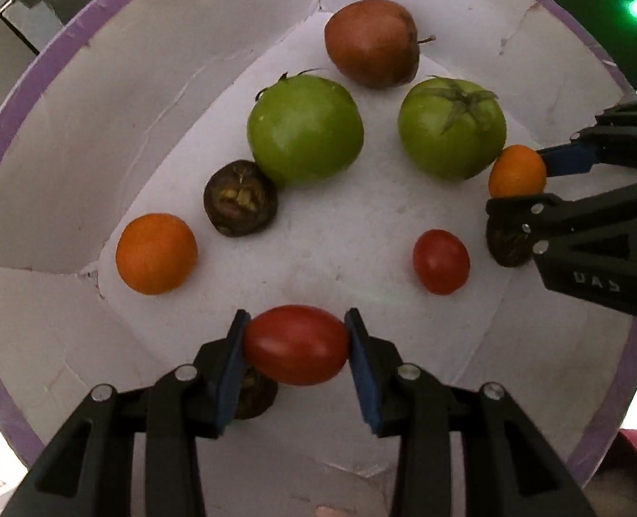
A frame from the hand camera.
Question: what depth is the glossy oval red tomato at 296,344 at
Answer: Roughly 9.1 cm.

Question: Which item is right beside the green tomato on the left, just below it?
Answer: A small dark brown round fruit is next to it.

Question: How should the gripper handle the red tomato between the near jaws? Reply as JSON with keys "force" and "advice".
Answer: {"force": "gentle", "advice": "Close slowly on both sides and stop at light contact so the skin doesn't split."}

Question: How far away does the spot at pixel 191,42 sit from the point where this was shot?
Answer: Roughly 11.9 cm.

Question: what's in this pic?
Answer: Black gripper jaws reach into a pale bin with purple edging that holds red and green tomatoes, small orange fruits and some brown, dark fruits.

